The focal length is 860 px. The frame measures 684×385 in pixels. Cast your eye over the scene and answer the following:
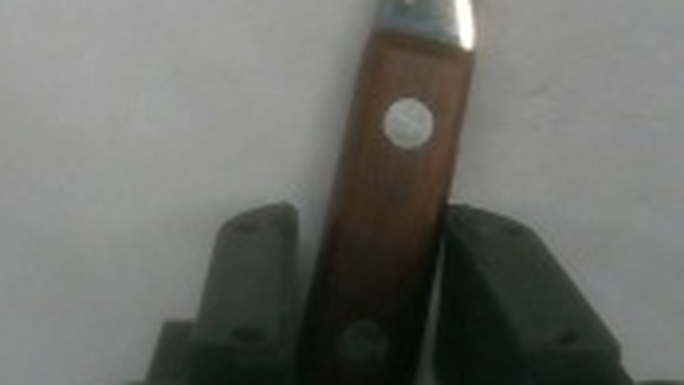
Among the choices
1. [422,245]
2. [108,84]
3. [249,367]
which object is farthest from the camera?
[108,84]

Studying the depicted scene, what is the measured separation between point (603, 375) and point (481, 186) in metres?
0.05

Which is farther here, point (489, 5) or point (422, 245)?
point (489, 5)

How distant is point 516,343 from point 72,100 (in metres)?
0.07

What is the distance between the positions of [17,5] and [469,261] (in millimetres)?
68

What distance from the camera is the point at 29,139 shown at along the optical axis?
10.9 centimetres

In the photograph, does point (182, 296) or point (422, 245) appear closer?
point (422, 245)

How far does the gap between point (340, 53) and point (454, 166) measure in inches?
0.87

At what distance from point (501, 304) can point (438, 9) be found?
0.05 m

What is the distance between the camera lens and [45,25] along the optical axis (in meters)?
0.11

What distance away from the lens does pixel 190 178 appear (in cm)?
11.0

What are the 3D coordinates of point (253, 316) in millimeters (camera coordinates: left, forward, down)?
(8, 73, 11)

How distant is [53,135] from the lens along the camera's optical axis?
109 millimetres

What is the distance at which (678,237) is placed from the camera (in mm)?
114

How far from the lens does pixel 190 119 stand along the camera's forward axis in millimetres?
110

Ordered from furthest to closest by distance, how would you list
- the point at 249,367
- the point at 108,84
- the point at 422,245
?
the point at 108,84
the point at 422,245
the point at 249,367

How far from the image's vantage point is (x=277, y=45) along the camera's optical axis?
11.1 centimetres

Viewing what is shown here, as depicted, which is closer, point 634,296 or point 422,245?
point 422,245

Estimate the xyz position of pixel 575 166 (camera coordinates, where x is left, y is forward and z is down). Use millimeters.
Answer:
(-30, 113, -3)

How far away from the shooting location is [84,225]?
109mm

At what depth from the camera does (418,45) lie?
10.6 cm

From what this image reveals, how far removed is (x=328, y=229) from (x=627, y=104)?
0.156 feet

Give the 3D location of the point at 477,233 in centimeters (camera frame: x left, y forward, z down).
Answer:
(-1.4, 8.8, 0.4)
